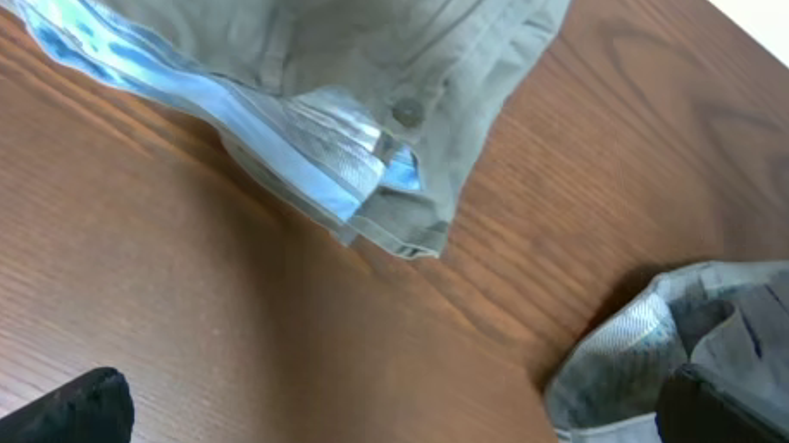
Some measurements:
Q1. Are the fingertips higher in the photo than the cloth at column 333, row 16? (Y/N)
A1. N

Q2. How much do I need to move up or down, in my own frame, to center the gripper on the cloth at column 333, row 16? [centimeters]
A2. Up by 2.6 cm

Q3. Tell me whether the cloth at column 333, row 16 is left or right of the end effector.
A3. Left

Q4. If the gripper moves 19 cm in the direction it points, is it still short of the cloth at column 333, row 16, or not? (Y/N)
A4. Y

